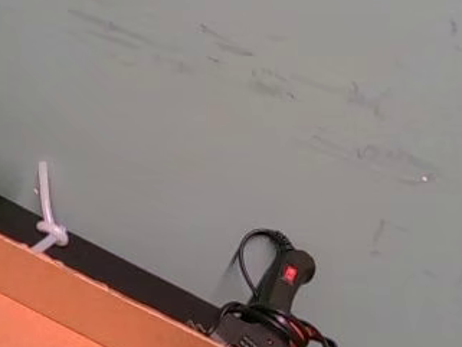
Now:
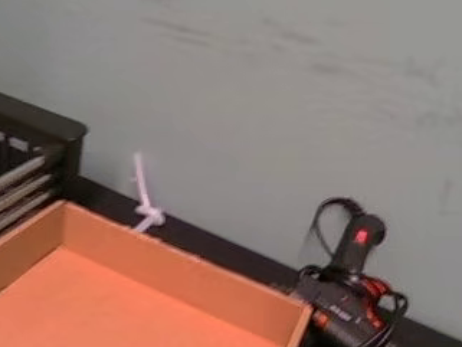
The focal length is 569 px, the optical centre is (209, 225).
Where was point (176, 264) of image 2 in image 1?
[81, 292]
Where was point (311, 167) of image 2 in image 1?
[239, 194]
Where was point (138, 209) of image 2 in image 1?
[40, 225]
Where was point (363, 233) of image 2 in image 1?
[292, 270]
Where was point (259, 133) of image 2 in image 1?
[185, 151]
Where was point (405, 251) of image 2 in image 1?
[332, 292]
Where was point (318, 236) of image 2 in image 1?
[241, 271]
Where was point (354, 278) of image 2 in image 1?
[282, 319]
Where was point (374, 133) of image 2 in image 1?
[311, 162]
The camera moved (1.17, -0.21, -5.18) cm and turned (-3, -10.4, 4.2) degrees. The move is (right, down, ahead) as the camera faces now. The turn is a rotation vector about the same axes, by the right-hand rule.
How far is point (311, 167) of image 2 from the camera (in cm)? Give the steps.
Match in image 1: (239, 194)
Lens distortion: small
Corrected for the turn = (239, 194) rotated by (3, 10.4, -4.2) degrees = (341, 157)
Shift in x = 341 − 311 = 30 px
Pixels from centre = 341 − 209 = 132 px
Depth = (focal length × move right − pixels from centre × move ahead) / shift = (569 × 1.17 − 132 × (-5.18)) / 30 = (665.73 − (-683.76)) / 30 = 1349.49 / 30 = 45.0 cm
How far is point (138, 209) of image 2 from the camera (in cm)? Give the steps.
Match in image 1: (40, 225)
Lens distortion: small
Corrected for the turn = (40, 225) rotated by (3, 10.4, -4.2) degrees = (147, 204)
Shift in x = 147 − 138 = 9 px, too small to triangulate
Depth by eye ≈ 49.0 cm
